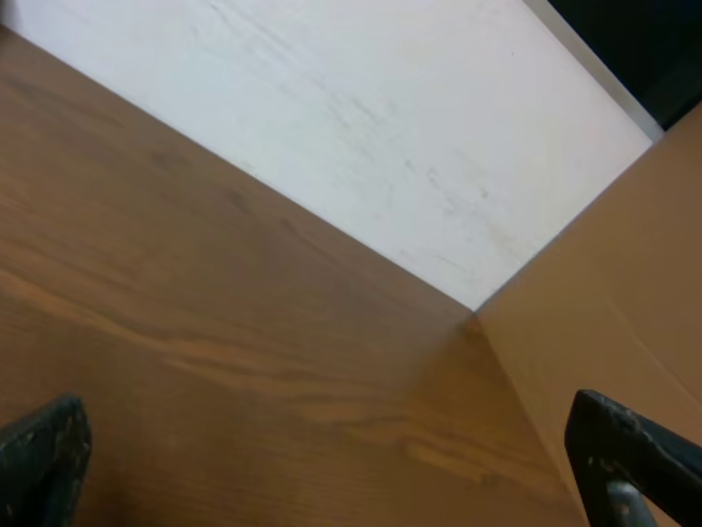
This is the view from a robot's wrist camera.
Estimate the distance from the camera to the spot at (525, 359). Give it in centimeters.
roughly 67.0 cm
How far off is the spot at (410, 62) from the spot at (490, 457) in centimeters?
roughly 44.2 cm
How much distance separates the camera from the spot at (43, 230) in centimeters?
roughly 30.7 cm
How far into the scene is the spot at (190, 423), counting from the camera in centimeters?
roughly 27.8 cm
